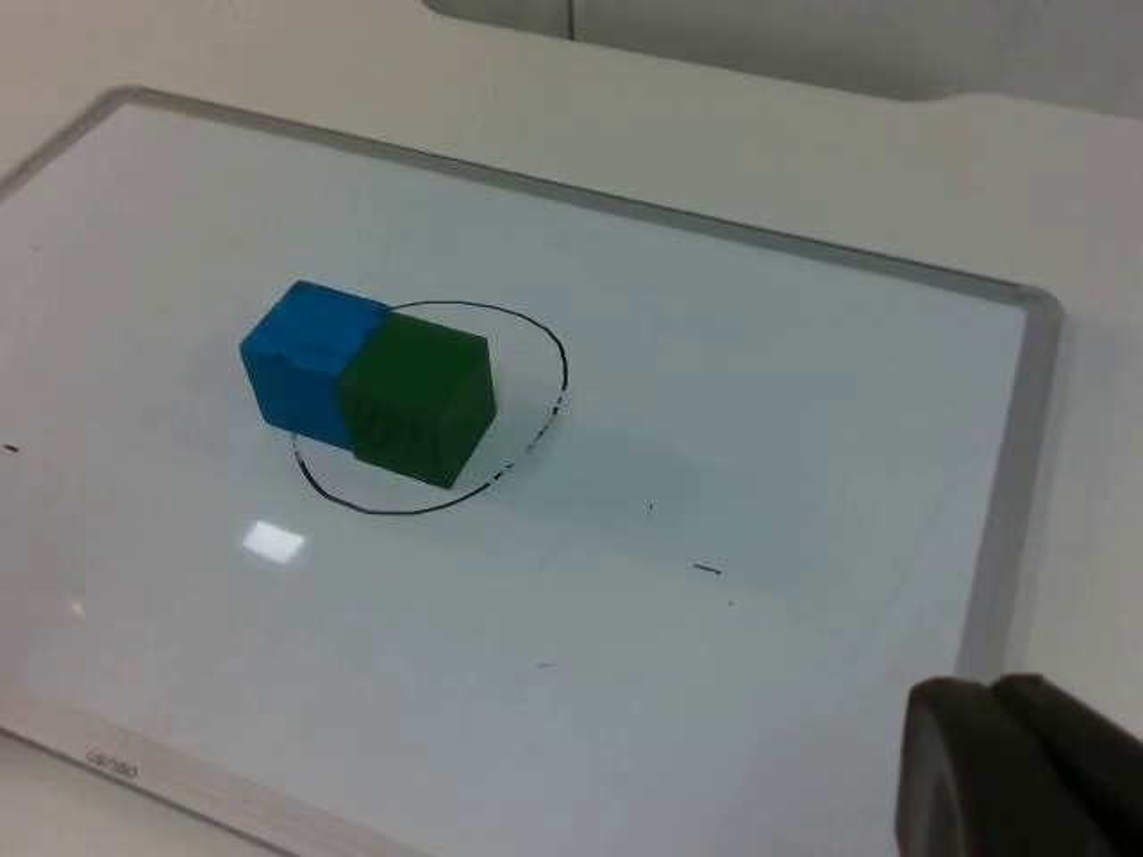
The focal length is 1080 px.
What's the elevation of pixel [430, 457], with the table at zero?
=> ~2.0 centimetres
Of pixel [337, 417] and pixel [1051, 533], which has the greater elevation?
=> Pixel [337, 417]
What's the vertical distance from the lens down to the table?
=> ~36.2 centimetres
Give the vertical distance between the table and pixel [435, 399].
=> ~4.8 centimetres
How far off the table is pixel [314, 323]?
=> ~5.2 centimetres
